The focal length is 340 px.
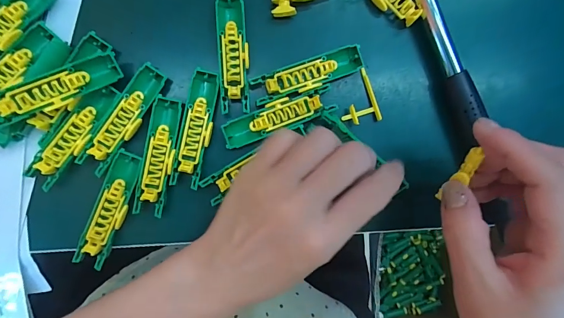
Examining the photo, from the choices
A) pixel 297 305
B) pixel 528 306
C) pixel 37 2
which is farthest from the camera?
pixel 297 305

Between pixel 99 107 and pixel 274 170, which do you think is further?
pixel 99 107

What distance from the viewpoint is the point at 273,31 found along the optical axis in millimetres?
237

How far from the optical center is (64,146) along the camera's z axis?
0.22 metres

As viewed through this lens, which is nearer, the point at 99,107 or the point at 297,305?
the point at 99,107

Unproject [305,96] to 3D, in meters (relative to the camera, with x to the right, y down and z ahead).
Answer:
(0.016, -0.042, 0.228)

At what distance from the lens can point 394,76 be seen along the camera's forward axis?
245 millimetres

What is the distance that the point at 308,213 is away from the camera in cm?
16.8

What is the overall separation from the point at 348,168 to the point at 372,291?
415 mm

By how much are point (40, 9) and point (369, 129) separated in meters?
0.23

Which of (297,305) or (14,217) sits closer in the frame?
(14,217)

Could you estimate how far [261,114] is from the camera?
0.23 metres

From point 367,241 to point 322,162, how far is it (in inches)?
15.20

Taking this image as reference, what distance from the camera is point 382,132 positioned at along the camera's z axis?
0.806 ft

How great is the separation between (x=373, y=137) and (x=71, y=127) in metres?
0.20

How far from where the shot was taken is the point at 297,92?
228mm

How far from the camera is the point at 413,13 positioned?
229 mm

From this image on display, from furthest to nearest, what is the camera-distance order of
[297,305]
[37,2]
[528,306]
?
[297,305]
[37,2]
[528,306]

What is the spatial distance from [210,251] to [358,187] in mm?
92

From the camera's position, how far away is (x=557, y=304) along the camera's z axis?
0.16m

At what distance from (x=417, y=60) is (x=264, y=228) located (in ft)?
0.55

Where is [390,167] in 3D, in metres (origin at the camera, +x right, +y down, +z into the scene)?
(0.064, 0.005, 0.199)

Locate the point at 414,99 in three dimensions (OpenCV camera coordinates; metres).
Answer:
(0.096, -0.043, 0.245)
